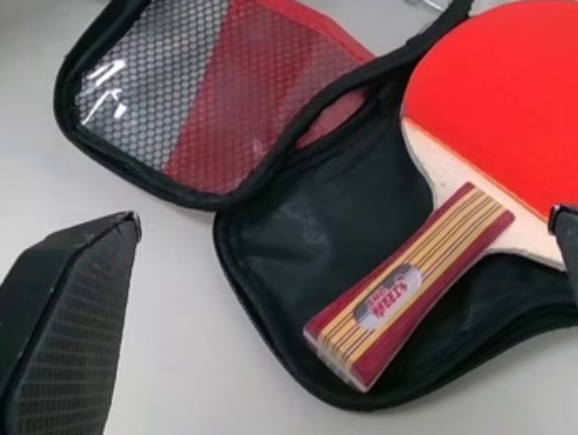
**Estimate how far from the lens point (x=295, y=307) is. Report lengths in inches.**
10.6 in.

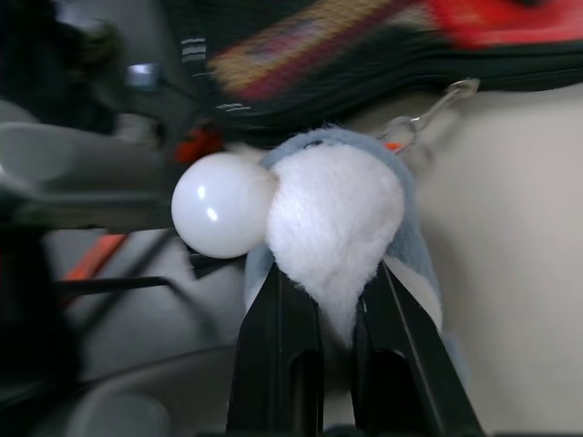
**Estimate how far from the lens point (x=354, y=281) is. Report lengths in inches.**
2.7 in.

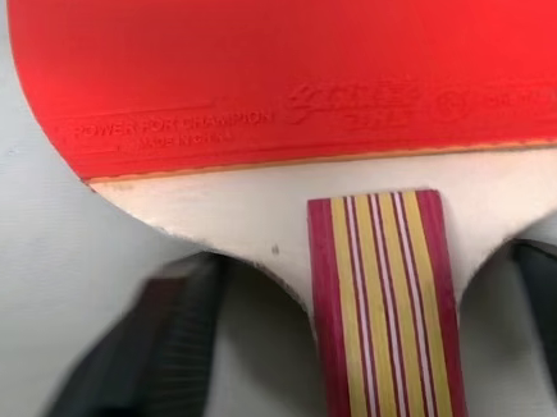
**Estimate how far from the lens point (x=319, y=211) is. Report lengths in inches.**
3.7 in.

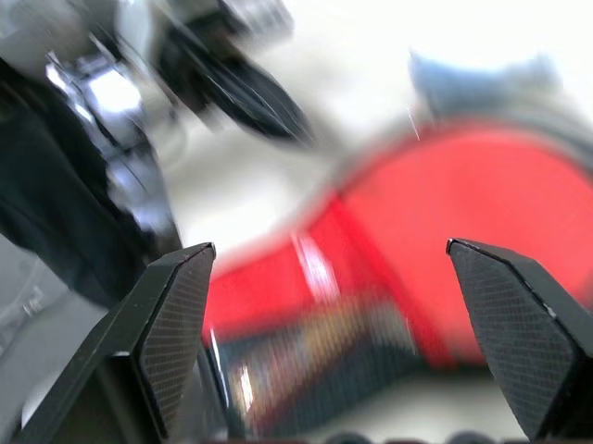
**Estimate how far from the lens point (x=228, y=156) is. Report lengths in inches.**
12.1 in.

